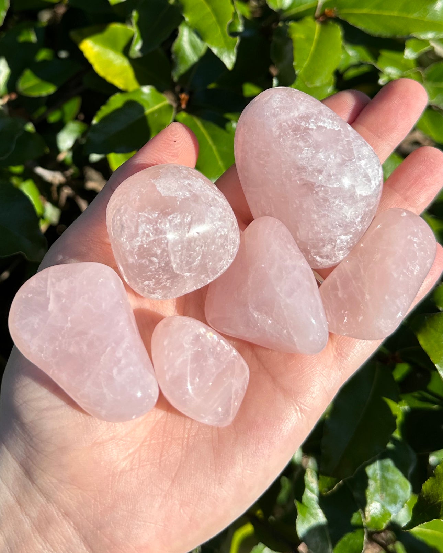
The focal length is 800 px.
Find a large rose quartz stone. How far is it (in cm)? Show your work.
Location: (308, 172)
Edges: (258, 95), (354, 245)
Size in the image = √((354 - 258)² + (245 - 95)²) = 178 px
Physical size ≈ 5.6 cm
Depth = focal length × physical size / size in the image = 800 × 5.6 / 178 = 25.2 cm
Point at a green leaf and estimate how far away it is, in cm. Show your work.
Location: (359, 421)
Edges: (334, 475), (382, 367)
Size in the image = √((382 - 334)² + (475 - 367)²) = 118 px
Physical size ≈ 4.1 cm
Depth = focal length × physical size / size in the image = 800 × 4.1 / 118 = 27.8 cm
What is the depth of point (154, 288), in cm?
24.1
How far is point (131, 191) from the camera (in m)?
0.238
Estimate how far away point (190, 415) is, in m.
0.239
